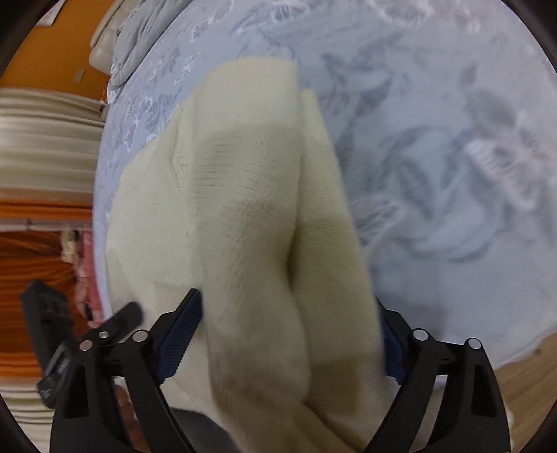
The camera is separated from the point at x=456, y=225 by eight centimetres.
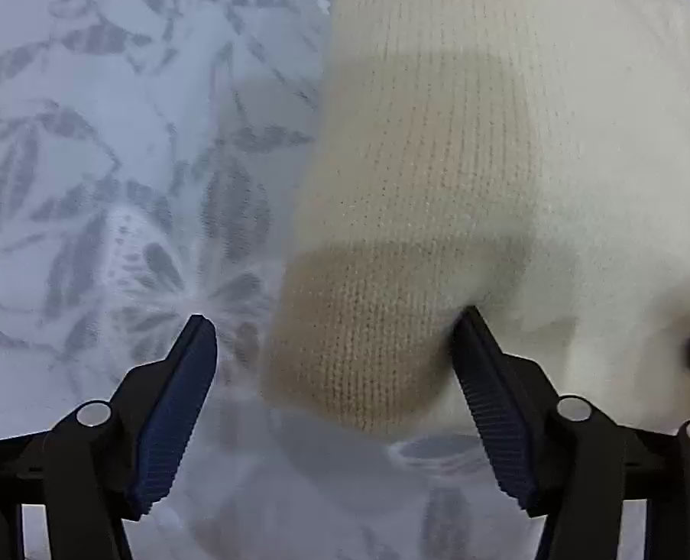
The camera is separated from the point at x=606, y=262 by twelve centimetres.
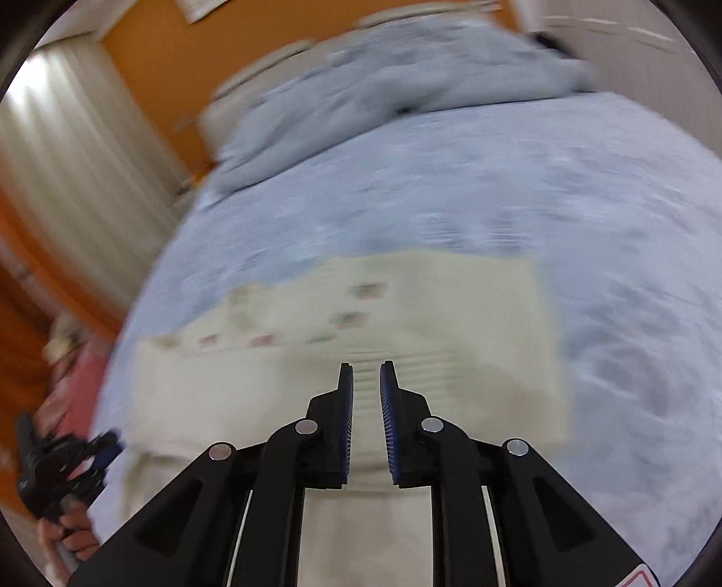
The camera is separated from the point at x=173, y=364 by thirty-five centimetres.
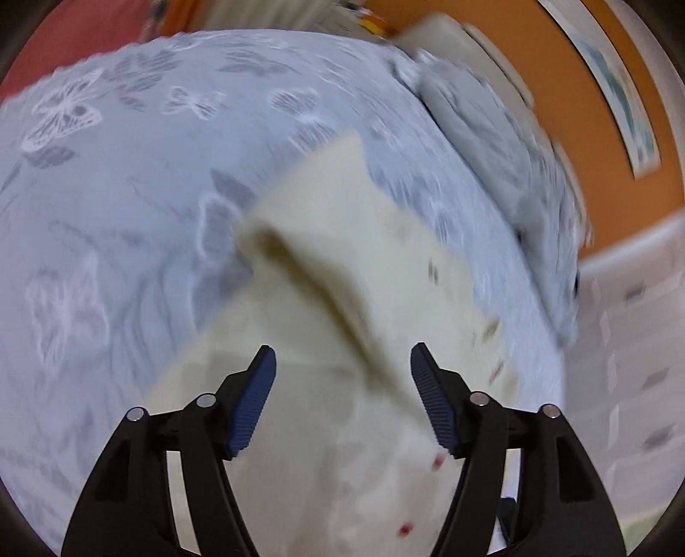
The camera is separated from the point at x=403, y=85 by sixty-three centimetres.
